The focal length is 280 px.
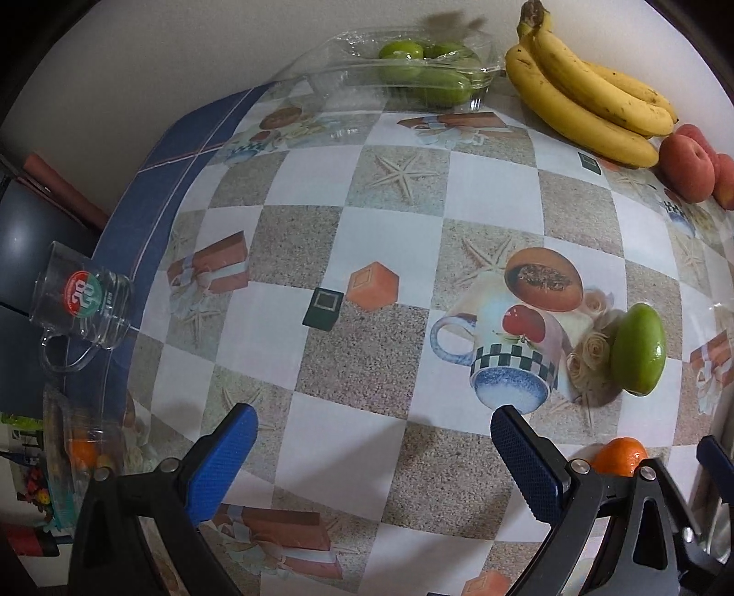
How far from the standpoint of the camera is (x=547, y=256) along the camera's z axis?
0.146 metres

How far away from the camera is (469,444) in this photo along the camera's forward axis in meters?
0.132

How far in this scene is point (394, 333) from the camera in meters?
0.155

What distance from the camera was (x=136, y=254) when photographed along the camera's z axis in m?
0.234

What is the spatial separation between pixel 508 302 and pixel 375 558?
0.169 m

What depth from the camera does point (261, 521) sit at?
0.138 metres

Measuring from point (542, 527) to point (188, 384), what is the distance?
25.4 cm

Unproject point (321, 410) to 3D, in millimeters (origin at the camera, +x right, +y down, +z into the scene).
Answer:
(-28, 49, 152)

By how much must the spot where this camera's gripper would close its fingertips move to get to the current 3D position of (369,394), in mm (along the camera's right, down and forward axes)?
(-1, 4, 19)

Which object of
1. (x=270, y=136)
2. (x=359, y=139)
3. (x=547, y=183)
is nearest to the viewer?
(x=547, y=183)

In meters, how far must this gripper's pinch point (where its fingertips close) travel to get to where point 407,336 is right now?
0.040

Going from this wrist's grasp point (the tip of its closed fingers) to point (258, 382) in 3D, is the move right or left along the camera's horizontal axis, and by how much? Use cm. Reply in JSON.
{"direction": "left", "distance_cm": 7.1}

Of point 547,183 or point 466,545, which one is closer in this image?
point 466,545

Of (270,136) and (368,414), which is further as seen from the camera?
(270,136)

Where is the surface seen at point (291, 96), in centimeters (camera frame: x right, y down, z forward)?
(-9.7, -27.5, 25.0)

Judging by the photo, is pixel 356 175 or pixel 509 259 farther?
pixel 356 175

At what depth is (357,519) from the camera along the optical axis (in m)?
0.131

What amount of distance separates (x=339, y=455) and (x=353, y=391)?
37 mm

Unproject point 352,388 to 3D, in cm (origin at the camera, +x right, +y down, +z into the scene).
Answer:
(-1.1, 3.6, 15.2)

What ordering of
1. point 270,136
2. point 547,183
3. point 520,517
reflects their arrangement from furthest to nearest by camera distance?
point 270,136 → point 547,183 → point 520,517

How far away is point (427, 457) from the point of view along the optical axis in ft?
0.441

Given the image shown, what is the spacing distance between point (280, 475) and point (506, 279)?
0.177 m

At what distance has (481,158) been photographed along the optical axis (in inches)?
6.72

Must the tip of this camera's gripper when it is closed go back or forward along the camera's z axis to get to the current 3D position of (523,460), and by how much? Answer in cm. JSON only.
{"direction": "back", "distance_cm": 5.2}

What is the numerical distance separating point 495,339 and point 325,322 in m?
0.097

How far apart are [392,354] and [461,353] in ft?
0.124

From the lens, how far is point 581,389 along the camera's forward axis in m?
0.125
